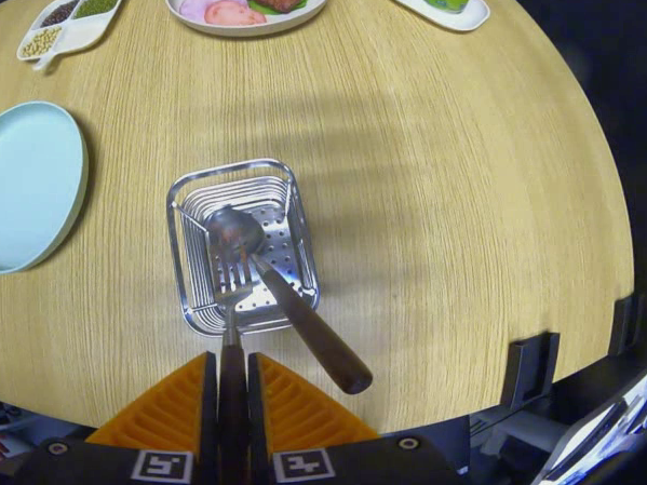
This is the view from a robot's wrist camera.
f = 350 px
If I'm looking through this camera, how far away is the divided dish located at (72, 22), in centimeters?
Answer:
30 cm.
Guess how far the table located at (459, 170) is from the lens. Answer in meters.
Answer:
0.31 m.
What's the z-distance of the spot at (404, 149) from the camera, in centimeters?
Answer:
31 cm.
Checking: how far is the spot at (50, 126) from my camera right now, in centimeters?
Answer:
27 cm.
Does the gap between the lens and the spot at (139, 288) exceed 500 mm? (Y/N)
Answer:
N.
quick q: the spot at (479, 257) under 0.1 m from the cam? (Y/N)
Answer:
N.
